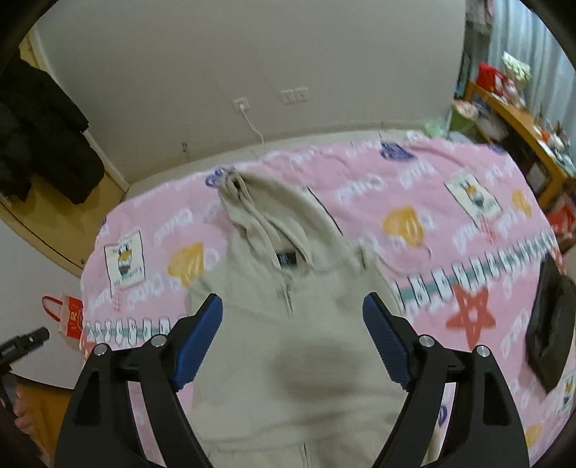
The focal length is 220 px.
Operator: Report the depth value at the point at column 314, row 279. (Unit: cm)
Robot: I'd estimate 44.8 centimetres.
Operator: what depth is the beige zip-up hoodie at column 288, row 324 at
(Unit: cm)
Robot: I'd say 41.0 centimetres.
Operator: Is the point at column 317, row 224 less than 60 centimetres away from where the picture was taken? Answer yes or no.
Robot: Yes
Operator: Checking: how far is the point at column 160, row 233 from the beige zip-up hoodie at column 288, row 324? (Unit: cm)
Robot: Straight line: 45.4 centimetres.
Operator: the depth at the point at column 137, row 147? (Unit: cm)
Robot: About 139.7 centimetres.
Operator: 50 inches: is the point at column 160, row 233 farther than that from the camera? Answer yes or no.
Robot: No
